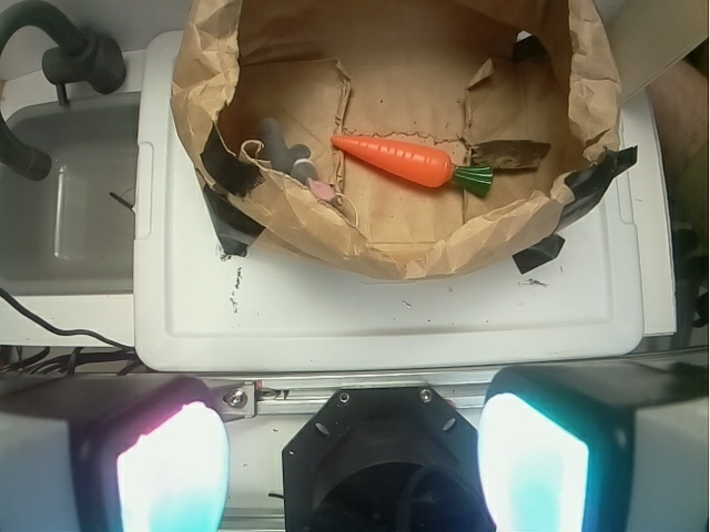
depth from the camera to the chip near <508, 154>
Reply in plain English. Approximately 27.5 cm.
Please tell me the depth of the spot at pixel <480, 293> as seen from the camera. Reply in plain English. 27.9 cm.
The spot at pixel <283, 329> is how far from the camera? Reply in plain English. Roughly 27.8 cm.
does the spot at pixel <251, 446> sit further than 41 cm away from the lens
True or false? False.
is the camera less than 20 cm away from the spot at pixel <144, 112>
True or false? False.
